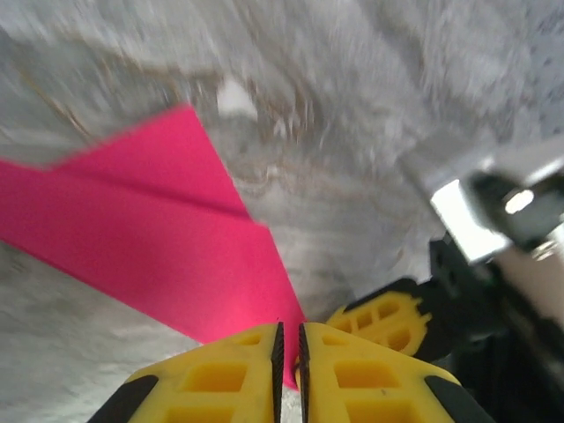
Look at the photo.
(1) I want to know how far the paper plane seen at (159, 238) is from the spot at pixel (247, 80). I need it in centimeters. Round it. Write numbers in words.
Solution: eight centimetres
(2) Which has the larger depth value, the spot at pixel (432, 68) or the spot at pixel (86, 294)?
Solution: the spot at pixel (432, 68)
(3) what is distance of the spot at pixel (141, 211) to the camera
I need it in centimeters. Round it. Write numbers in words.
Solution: twelve centimetres
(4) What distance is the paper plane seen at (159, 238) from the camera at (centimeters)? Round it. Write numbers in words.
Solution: twelve centimetres
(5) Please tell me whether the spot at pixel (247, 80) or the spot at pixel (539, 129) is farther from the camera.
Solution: the spot at pixel (539, 129)
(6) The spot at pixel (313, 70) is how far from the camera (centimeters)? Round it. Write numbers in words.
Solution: nineteen centimetres
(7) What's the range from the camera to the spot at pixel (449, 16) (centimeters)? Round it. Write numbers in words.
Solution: thirty-three centimetres
